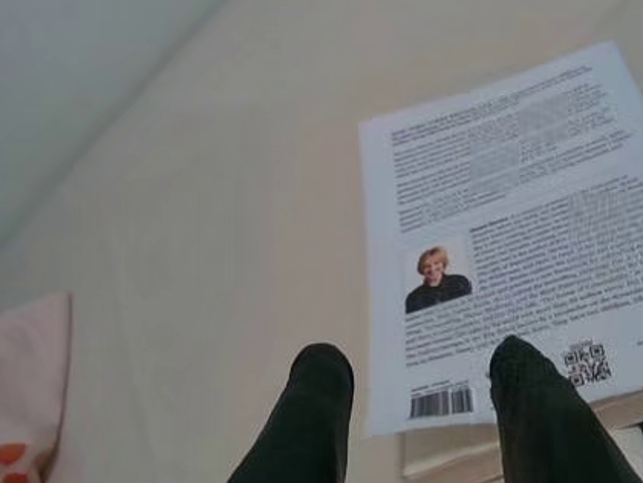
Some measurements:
**Question:** Check whether the distance from the camera to the surface at (x=559, y=399) is below 20 centimeters.
**Answer:** yes

**Question:** If I'm looking through this camera, how far away is the surface at (x=138, y=132)? Round it. Reply in plain English.
**Answer:** 80 centimeters, roughly.

**Question:** How far from the camera would you say the surface at (x=489, y=97) is? Round it. Reply in plain English.
**Answer:** 34 centimeters or so.

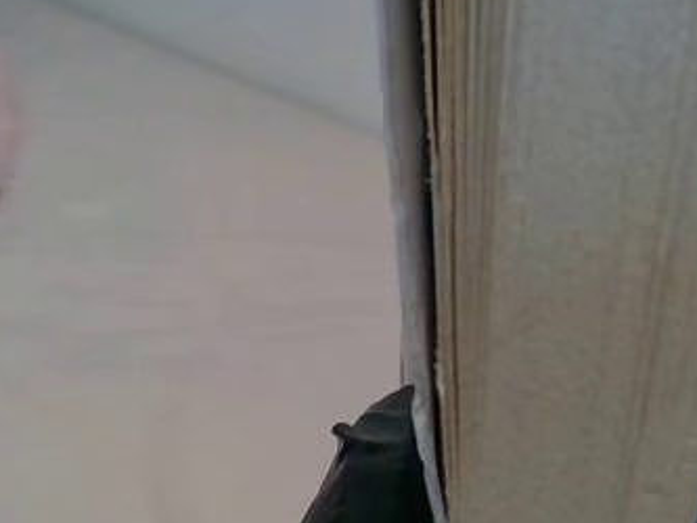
**Question:** Check whether the distance from the camera to the surface at (x=534, y=300) is below 3 centimeters.
**Answer:** no

**Question:** If I'm looking through this camera, how far away is the surface at (x=116, y=486)? Round it. Reply in plain English.
**Answer:** 56 centimeters, roughly.

**Question:** How far from the camera would you say the surface at (x=174, y=189) is? Round it. Reply in plain English.
**Answer:** 90 centimeters or so.

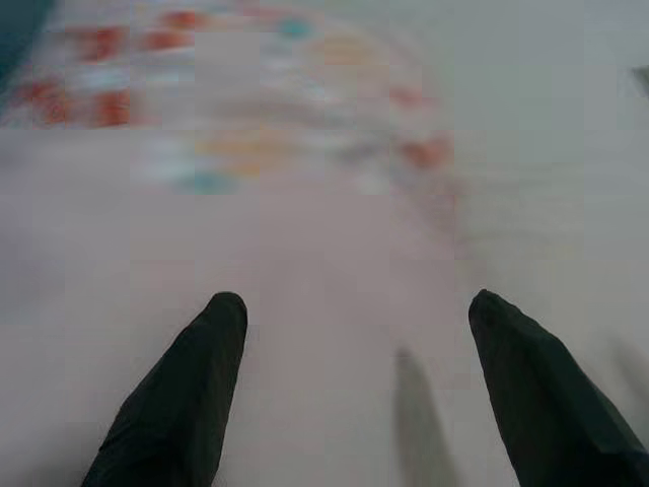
**Question:** Check whether the distance from the camera to the surface at (x=433, y=432) is below 8 centimeters.
**Answer:** no

**Question:** If I'm looking through this camera, how far away is the surface at (x=554, y=358)? Round it. Reply in plain English.
**Answer:** 8 centimeters, roughly.

**Question:** How far from the camera would you say the surface at (x=575, y=380) is? Round it. Reply in plain English.
**Answer:** 7 centimeters or so.

